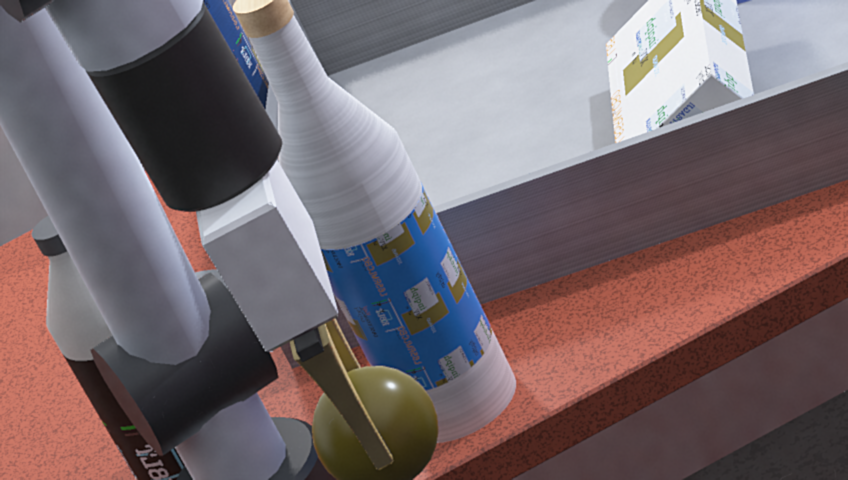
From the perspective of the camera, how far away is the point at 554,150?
1.90 metres

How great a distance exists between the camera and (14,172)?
7.406 feet

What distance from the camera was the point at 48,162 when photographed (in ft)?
4.89

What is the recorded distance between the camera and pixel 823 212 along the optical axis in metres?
1.71

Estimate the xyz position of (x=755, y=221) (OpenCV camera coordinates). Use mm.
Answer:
(209, -12, 1727)

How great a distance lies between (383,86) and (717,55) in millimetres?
381

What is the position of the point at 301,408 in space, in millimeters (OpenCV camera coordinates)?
(-79, 108, 1761)

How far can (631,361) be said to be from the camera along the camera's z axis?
1.66 metres

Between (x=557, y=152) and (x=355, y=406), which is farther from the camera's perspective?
(x=557, y=152)

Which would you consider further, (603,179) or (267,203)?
(603,179)

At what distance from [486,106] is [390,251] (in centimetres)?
41.3

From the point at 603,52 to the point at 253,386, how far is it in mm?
488

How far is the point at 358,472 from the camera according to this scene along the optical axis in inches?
47.70

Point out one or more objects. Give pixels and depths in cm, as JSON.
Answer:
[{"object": "bottle", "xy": [379, 233], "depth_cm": 158.8}]

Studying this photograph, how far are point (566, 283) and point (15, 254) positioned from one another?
53.4 cm

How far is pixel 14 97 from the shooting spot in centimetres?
146.2

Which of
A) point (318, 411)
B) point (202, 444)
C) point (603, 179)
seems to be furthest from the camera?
point (603, 179)

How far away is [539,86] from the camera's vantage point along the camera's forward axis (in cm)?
198.1
